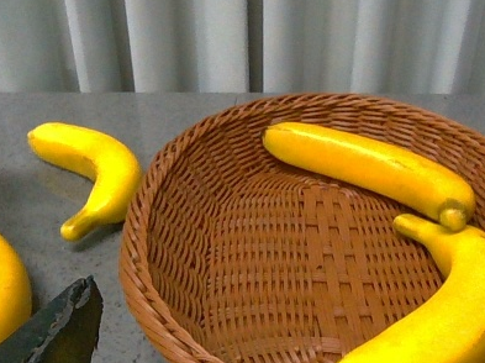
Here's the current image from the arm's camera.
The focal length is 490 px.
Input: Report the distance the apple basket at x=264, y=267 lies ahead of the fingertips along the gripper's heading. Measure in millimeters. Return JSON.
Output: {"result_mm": 179}
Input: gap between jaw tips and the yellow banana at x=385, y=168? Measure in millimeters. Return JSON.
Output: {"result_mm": 294}
